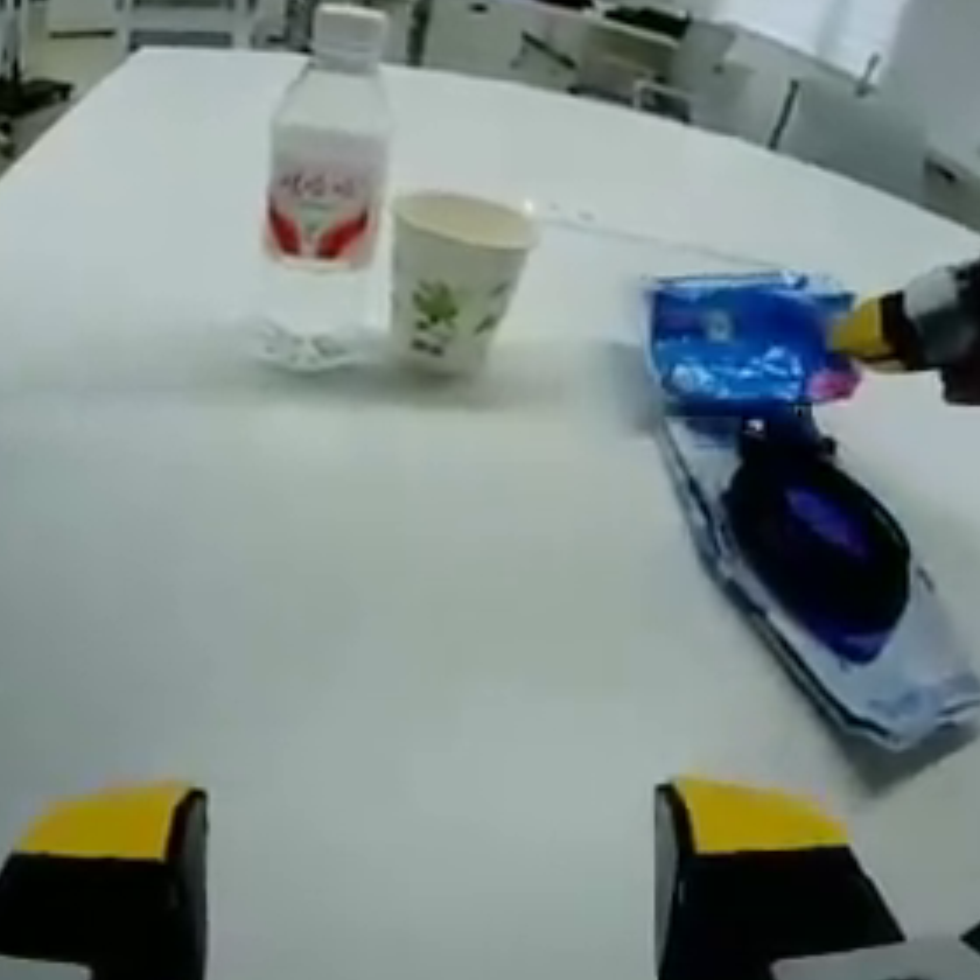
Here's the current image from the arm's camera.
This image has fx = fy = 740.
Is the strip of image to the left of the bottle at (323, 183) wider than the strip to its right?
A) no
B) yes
A)
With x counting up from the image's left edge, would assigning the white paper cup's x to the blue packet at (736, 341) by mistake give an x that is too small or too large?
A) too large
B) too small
B)
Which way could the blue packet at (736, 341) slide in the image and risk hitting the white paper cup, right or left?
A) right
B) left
B)
